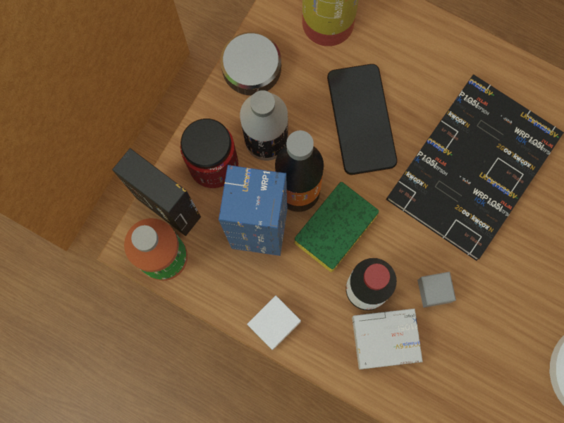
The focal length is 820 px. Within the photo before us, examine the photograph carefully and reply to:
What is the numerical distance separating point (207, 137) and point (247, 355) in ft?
3.200

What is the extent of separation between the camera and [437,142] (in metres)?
1.136

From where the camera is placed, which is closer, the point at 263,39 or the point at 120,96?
the point at 263,39

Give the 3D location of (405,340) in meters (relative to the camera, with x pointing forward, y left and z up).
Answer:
(1.070, -0.160, -0.168)

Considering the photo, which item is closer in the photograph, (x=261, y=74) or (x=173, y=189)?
(x=173, y=189)

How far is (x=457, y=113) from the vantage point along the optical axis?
3.754ft

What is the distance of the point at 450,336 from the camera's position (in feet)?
3.602

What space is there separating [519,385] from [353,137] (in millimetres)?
401

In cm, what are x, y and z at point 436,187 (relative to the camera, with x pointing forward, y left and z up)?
(112.3, -21.0, 3.2)

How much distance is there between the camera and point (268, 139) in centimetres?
105.4

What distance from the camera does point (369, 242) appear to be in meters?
1.125

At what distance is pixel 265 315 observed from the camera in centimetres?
107.7

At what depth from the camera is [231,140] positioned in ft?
3.472

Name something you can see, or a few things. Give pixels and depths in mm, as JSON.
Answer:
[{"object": "box", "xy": [157, 192], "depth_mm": 977}, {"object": "sponge", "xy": [336, 226], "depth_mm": 1096}, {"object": "book", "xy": [474, 167], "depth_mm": 1128}, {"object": "bottle", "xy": [371, 283], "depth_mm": 974}]

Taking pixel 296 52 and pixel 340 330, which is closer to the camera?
pixel 340 330

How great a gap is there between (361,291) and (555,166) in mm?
354

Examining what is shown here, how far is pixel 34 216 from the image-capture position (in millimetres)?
1684

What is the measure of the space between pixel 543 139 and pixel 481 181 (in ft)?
0.350
